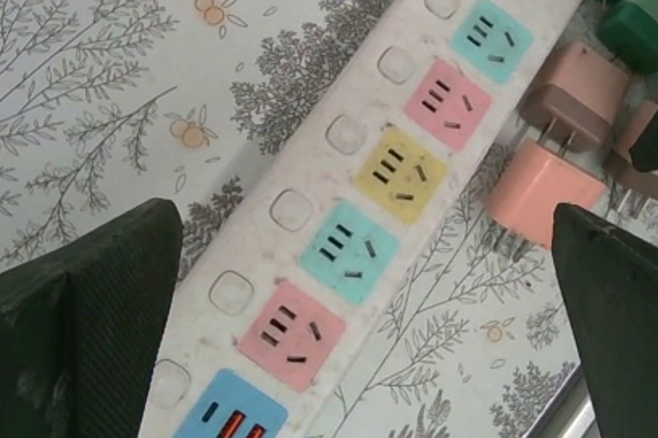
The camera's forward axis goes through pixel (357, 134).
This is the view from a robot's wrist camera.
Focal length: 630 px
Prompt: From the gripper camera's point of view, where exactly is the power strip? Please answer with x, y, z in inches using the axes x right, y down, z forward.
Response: [-1.3, 2.9, 10.3]

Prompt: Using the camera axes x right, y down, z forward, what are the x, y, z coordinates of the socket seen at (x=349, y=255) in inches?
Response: [-0.2, 2.1, 10.8]

